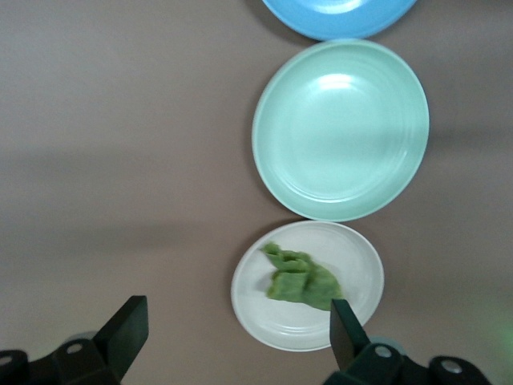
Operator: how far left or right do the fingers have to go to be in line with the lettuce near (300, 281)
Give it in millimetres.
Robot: right 62 mm
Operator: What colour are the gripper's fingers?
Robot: Black
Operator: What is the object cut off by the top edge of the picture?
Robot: A blue plate or bowl
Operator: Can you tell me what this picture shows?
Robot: A gripper's two dark fingers reach in from the bottom of a view looking down on a plain greyish-brown surface, where three round dishes sit in a line and the nearest one holds a leafy green item.
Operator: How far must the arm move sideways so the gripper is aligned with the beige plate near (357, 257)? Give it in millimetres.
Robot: right 139 mm
